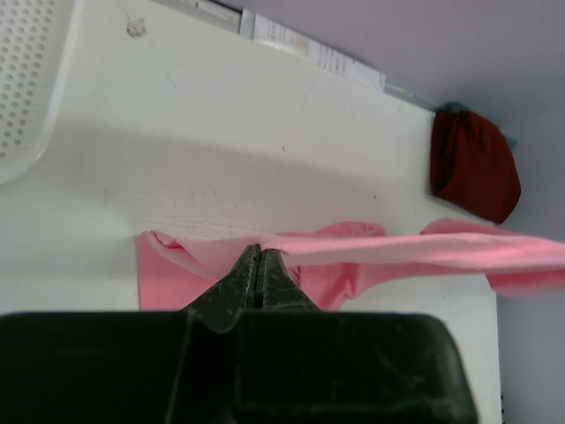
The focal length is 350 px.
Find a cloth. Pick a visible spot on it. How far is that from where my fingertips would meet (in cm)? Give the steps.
Where the fingertips would meet: pixel (263, 254), depth ≈ 14.9 cm
Cloth: pixel (473, 176), depth ≈ 70.0 cm
Forward = object depth − fingertip depth = 70.0 − 14.9 = 55.1 cm
Right of the fingertips ≈ 40.8 cm
Down from the fingertips ≈ -9.6 cm
Total distance = √(forward² + right² + down²) = √(55.1² + 40.8² + (-9.6)²) = 69.2 cm
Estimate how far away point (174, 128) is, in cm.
47.8
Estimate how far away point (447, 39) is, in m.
0.604
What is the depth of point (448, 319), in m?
0.713
